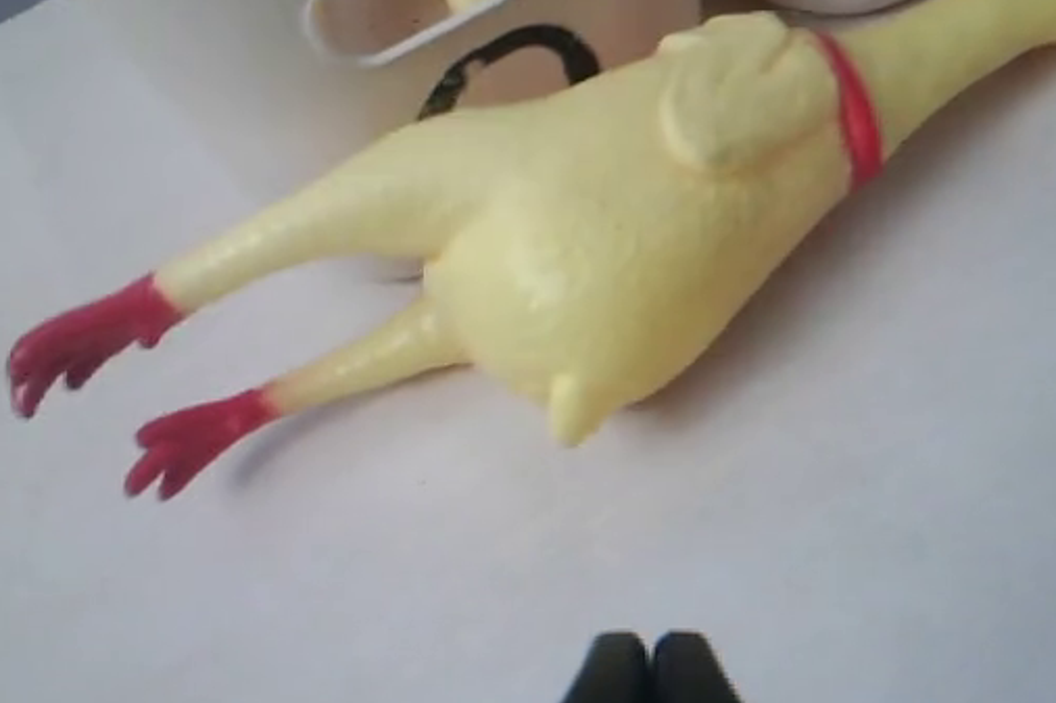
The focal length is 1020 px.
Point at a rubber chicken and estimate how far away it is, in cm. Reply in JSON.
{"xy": [591, 249], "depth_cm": 24.6}
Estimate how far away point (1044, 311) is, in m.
0.30
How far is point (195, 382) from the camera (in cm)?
34.3
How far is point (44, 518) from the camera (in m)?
0.33
